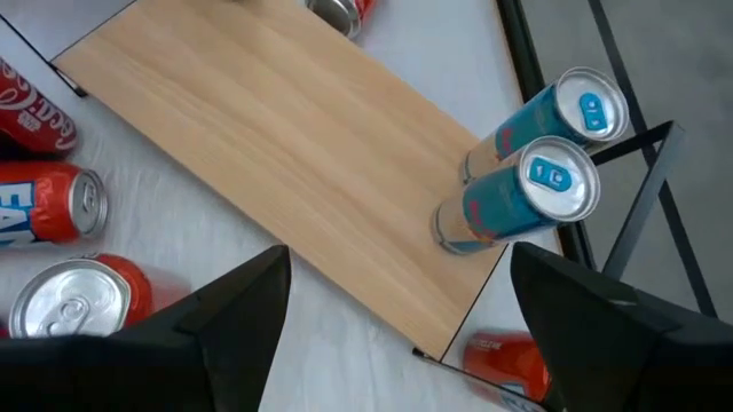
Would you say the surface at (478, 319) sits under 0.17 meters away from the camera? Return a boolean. False
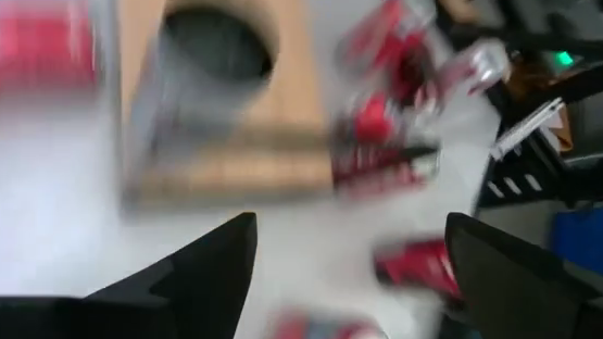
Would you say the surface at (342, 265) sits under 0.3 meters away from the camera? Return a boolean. False
